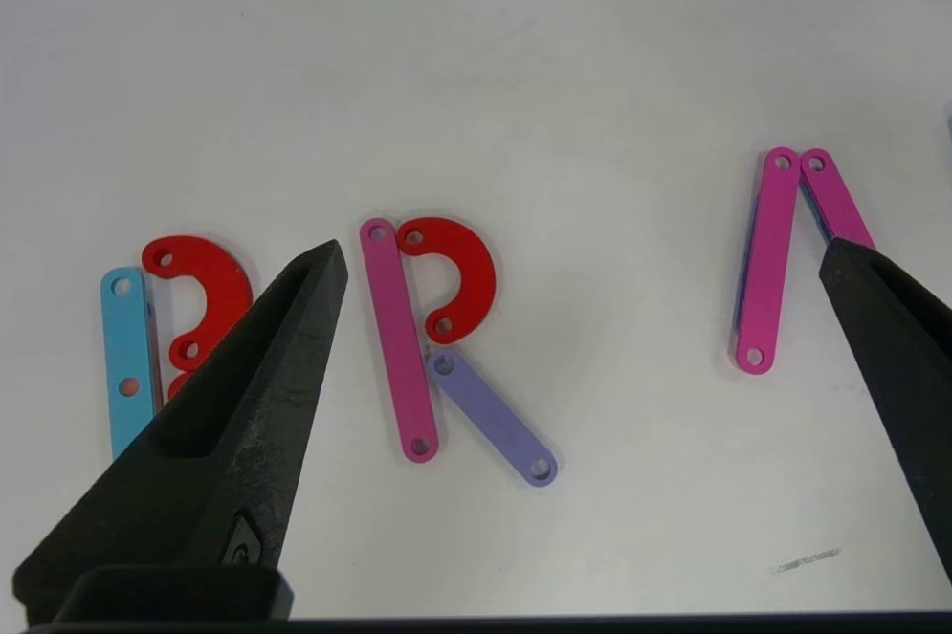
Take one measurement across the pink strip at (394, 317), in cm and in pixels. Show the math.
Actual size ≈ 13.1 cm
Edge pixels: (374, 218), (423, 461)
Apparent size = √((423 − 374)² + (461 − 218)²) = 248 px
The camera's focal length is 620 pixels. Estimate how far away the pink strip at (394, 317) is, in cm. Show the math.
Distance from the camera = focal length × actual size ÷ apparent size = 620 × 13.1 ÷ 248 = 32.8 cm
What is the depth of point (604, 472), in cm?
31.6
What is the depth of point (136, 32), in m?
0.364
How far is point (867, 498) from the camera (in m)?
0.321
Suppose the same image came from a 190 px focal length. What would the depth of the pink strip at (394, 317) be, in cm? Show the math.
Distance from the camera = focal length × actual size ÷ apparent size = 190 × 13.1 ÷ 248 = 10.0 cm
